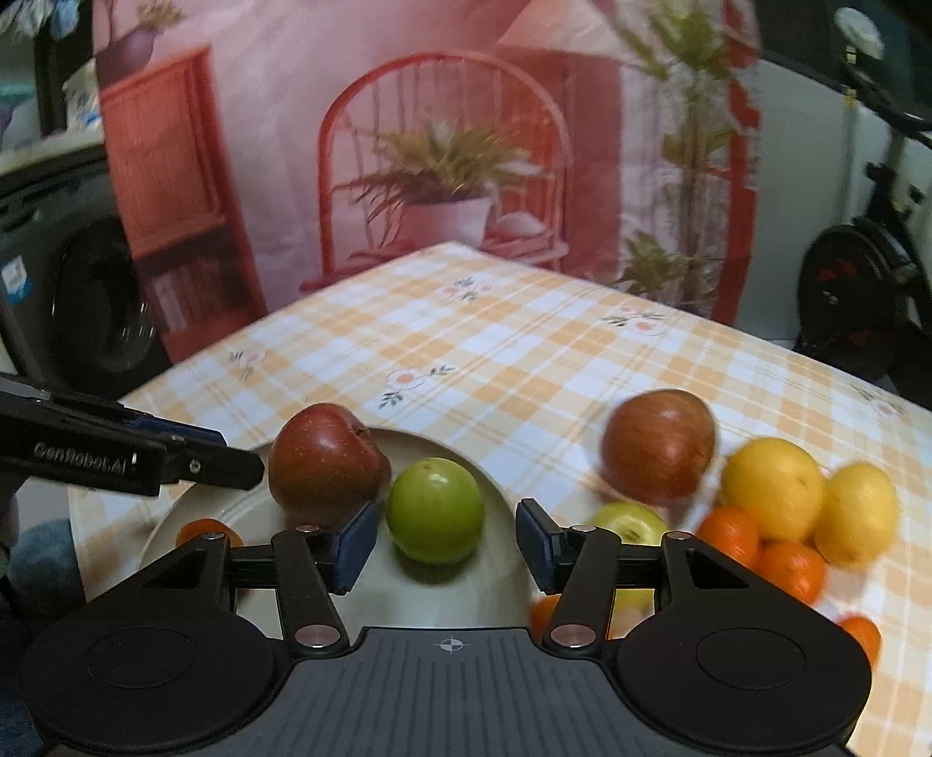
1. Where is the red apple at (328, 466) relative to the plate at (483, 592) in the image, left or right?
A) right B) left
B
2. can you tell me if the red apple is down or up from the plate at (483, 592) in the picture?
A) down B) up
B
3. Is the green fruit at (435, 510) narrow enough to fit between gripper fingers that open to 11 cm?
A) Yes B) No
A
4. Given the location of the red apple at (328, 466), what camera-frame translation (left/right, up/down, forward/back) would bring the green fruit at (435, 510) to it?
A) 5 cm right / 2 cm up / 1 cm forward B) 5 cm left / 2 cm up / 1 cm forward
B
